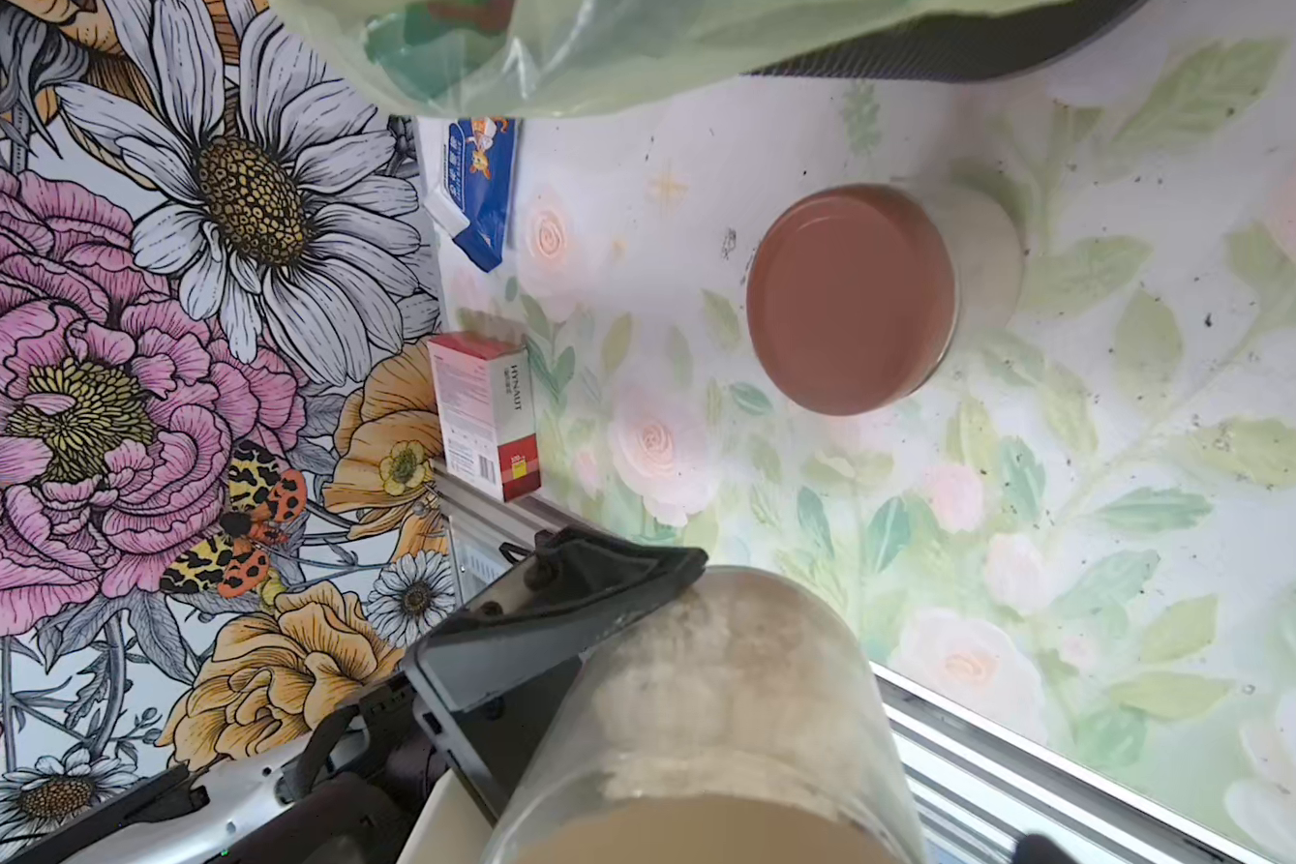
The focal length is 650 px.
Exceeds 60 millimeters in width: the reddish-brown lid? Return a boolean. true
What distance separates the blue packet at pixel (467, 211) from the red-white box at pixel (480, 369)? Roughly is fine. The red-white box at pixel (480, 369) lies at a distance from the blue packet at pixel (467, 211) of about 120 millimeters.
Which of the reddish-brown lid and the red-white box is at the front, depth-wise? Between the reddish-brown lid and the red-white box, the lens is nearest to the reddish-brown lid.
